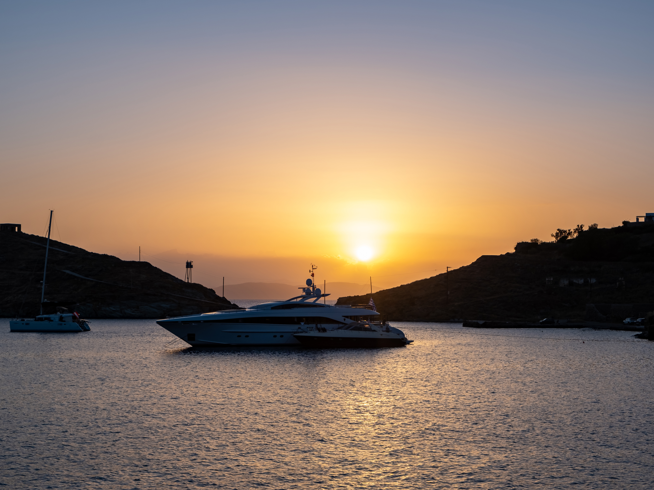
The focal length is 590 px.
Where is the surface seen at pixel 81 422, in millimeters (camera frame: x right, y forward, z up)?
(-12355, 29212, -8962)

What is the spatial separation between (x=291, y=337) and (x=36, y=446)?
44.1 metres

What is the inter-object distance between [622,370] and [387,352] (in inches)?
967

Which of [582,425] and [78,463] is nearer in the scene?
[78,463]

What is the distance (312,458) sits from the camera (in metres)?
23.4

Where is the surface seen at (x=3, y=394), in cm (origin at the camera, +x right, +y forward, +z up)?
(-2076, 3715, -963)

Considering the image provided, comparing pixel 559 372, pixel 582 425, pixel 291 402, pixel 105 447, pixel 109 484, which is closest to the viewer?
pixel 109 484

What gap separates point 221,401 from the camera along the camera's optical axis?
3566cm

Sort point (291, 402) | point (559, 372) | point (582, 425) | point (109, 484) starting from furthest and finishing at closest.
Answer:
point (559, 372), point (291, 402), point (582, 425), point (109, 484)

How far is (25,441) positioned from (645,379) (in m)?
43.3

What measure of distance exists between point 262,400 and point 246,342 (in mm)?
32000

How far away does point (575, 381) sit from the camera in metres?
45.3

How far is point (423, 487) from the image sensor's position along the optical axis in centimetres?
1999

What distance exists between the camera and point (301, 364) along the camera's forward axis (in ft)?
178

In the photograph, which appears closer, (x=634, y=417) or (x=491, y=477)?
(x=491, y=477)

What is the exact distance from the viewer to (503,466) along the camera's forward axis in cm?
2248

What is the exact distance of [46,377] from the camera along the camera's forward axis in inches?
1791

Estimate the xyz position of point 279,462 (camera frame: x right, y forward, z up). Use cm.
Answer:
(-184, 2271, -848)

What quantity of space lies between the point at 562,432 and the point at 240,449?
15.3m

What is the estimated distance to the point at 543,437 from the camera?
27171 mm

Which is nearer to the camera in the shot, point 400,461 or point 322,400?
point 400,461

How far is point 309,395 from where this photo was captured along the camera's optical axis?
37852 mm

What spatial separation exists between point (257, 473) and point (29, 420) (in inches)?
593
